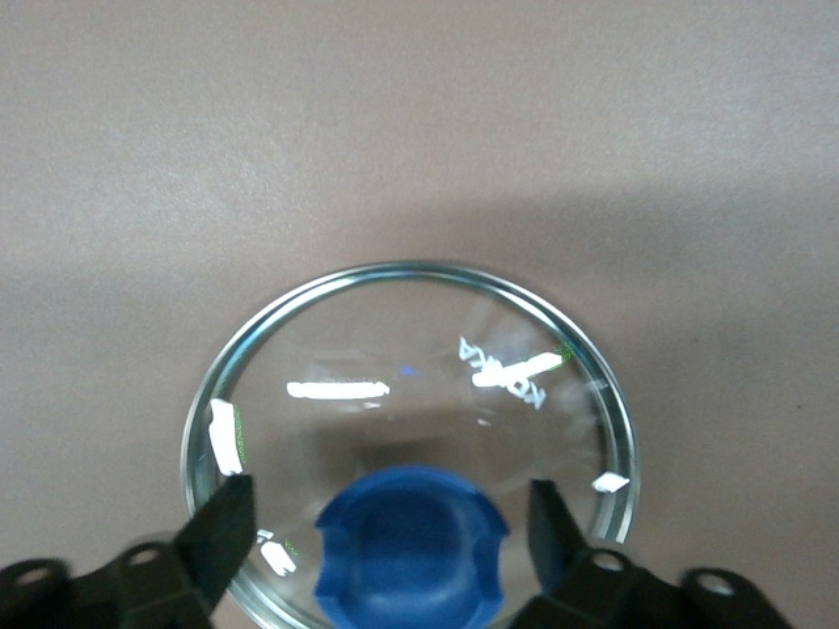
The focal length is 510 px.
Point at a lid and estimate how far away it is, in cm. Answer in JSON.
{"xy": [421, 393], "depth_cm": 19.3}
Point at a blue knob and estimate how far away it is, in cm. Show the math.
Position in the image: (412, 545)
Endpoints: (323, 547), (500, 547)
Span in the image = 500 - 323 = 177 px
True span ≈ 5.2 cm
Distance from the camera = focal length × true span / span in the image = 510 × 5.2 / 177 = 15.0 cm
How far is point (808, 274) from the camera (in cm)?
18.7
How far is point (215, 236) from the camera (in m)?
0.181
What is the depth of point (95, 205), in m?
0.178
